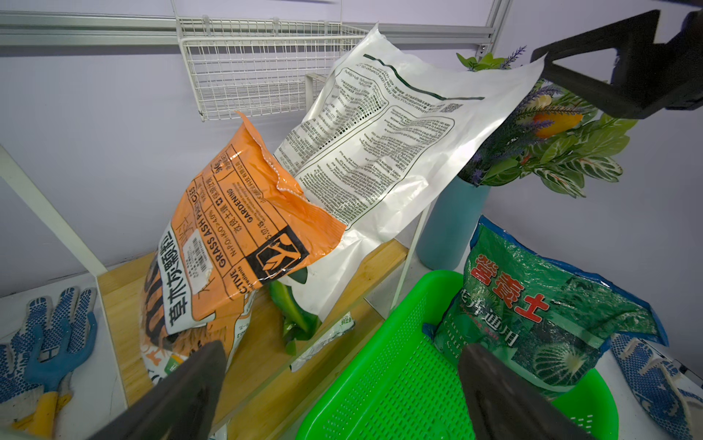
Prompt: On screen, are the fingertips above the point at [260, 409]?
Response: Yes.

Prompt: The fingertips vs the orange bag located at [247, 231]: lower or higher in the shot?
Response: Lower.

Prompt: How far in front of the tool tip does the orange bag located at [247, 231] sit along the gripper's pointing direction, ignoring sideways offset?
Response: About 7.6 centimetres.

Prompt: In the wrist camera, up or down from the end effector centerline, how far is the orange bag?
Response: Up 0.8 centimetres.

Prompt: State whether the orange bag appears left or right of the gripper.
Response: Left.

